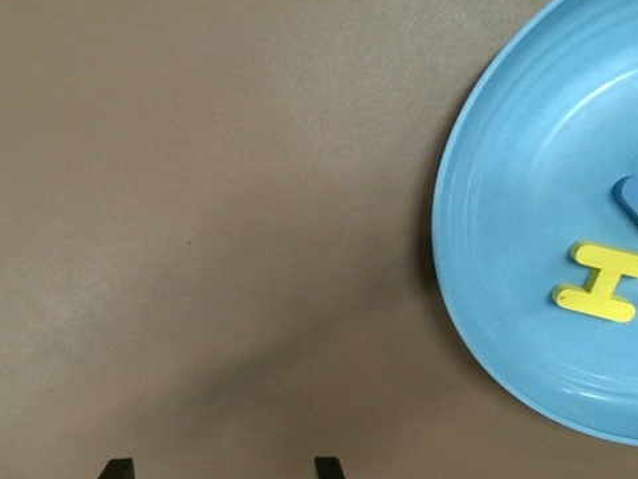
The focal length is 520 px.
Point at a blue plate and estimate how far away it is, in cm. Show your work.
Position in the image: (565, 116)
Edge pixels: (555, 0), (555, 419)
Apparent size = 419 - 0 = 419 px
True size ≈ 16.7 cm
Distance = focal length * true size / apparent size = 520 * 16.7 / 419 = 20.7 cm
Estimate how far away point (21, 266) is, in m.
0.285
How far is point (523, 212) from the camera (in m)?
0.220
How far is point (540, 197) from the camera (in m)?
0.217
